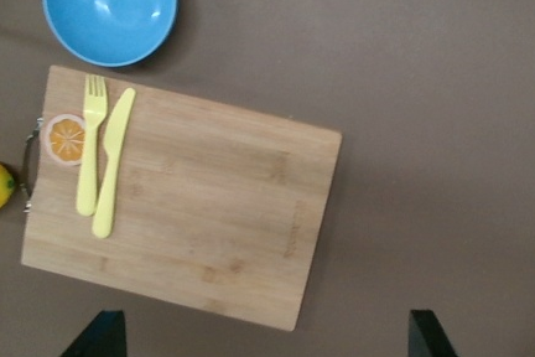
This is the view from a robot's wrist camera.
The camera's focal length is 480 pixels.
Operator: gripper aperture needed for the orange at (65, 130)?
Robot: 4.7 cm
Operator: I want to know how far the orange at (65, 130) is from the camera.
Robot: 53.1 cm
